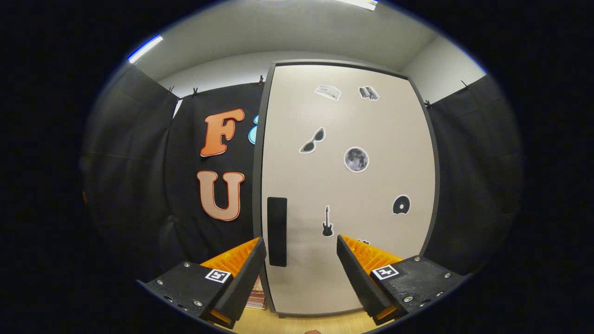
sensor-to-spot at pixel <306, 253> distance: 235 mm
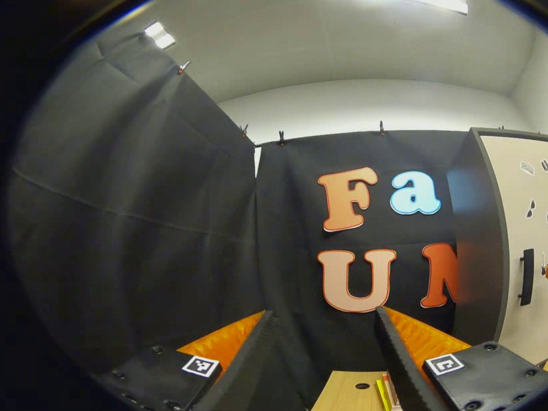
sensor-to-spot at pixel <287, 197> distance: 1073 mm
